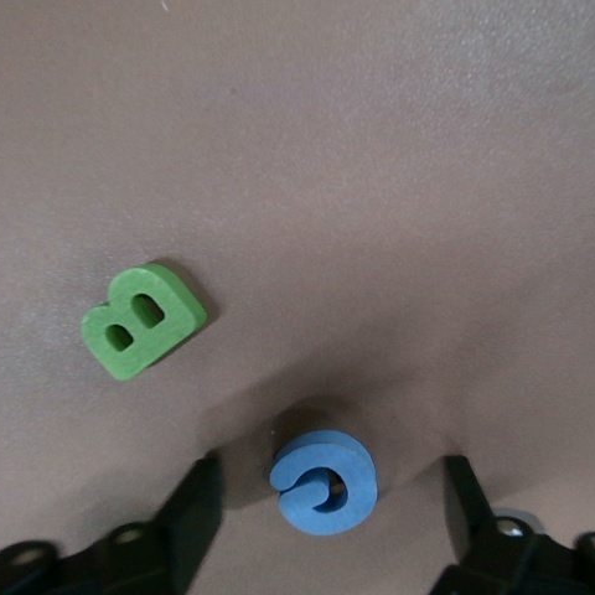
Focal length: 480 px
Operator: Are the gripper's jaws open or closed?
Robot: Open
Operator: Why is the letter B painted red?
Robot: It's green, not red.
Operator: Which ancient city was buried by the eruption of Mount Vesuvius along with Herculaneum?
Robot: Pompeii
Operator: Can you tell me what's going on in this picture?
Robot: A robot gripper with two black fingers is positioned near a blue letter G, with a green letter B lying nearby on a plain brownish surface.
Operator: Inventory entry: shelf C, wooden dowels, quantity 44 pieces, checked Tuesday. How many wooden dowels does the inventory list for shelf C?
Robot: The inventory lists 44 pieces.
